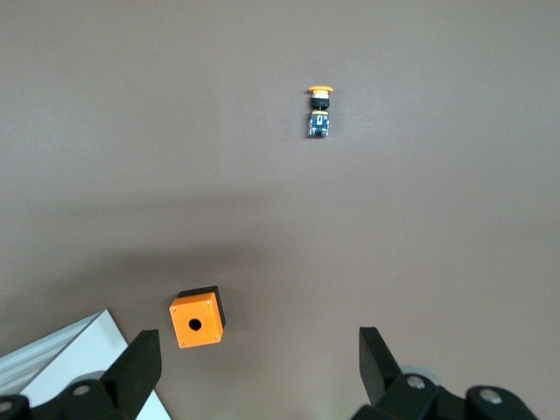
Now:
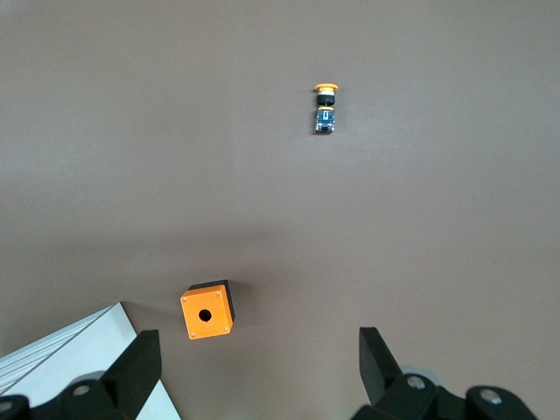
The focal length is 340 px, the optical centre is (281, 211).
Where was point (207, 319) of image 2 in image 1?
[197, 328]
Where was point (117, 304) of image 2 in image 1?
[105, 310]
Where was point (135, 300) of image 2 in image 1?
[122, 307]
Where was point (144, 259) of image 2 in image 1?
[131, 265]
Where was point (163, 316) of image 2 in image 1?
[152, 322]
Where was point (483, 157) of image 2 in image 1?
[479, 163]
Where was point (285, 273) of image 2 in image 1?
[277, 279]
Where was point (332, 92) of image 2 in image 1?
[326, 95]
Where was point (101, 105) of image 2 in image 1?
[81, 104]
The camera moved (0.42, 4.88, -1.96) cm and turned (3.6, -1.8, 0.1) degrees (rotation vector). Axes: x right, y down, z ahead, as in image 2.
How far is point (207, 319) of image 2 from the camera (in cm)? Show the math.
Same point in image 1: (197, 328)
Lens distortion: small
Without the rotation = (197, 328) rotated by (-3.6, 1.8, -0.1) degrees = (207, 352)
Parallax in y = 352 - 319 = 33 px
Pixels from centre = 352 - 211 = 141 px
Depth = (focal length * move down - pixels from centre * move ahead) / parallax = (340 * 4.88 - 141 * (-1.96)) / 33 = (1659.2 - (-276.36)) / 33 = 1935.56 / 33 = 58.7 cm
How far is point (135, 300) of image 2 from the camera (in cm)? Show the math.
Same point in image 1: (122, 307)
Lens distortion: small
Without the rotation = (122, 307) rotated by (-3.6, 1.8, -0.1) degrees = (132, 329)
Parallax in y = 329 - 300 = 29 px
Pixels from centre = 329 - 211 = 118 px
Depth = (focal length * move down - pixels from centre * move ahead) / parallax = (340 * 4.88 - 118 * (-1.96)) / 29 = (1659.2 - (-231.28)) / 29 = 1890.48 / 29 = 65.2 cm
